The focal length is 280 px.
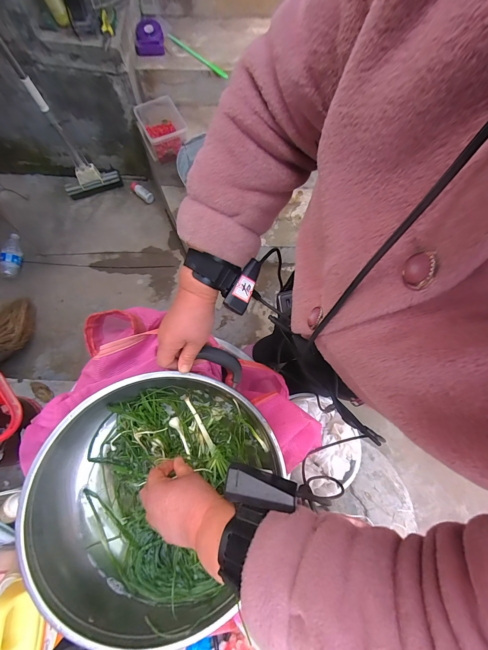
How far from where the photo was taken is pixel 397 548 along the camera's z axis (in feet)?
0.673

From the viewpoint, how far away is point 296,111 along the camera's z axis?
0.841 feet

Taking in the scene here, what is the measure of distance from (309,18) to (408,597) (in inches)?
15.60

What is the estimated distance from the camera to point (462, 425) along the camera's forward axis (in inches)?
6.34

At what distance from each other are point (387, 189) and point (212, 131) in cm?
18.9

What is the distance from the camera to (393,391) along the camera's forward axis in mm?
202

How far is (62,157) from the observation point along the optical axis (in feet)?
4.560

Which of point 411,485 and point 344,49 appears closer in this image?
point 344,49

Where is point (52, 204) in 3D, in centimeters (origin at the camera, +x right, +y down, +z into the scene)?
(-96.3, -58.9, 138.4)

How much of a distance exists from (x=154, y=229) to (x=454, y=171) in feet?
4.780

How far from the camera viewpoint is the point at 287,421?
1.672 feet

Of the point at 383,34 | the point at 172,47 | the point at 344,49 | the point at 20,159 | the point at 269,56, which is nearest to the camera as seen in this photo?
the point at 383,34

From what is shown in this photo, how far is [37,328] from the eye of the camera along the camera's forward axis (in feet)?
3.795

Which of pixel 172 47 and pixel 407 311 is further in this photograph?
pixel 172 47

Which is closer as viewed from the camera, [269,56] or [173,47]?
[269,56]

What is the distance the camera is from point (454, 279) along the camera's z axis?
163 mm

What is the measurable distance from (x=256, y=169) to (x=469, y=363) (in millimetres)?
242

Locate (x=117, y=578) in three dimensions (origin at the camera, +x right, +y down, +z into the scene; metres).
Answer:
(-0.183, 0.363, 0.363)

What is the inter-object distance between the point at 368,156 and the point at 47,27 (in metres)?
1.308

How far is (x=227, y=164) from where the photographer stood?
0.286m

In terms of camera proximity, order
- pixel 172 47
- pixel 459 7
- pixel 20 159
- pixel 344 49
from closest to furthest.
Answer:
pixel 459 7 → pixel 344 49 → pixel 172 47 → pixel 20 159

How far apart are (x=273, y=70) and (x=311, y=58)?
0.043m

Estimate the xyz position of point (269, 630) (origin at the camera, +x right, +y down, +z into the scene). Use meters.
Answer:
(0.017, 0.221, 0.188)
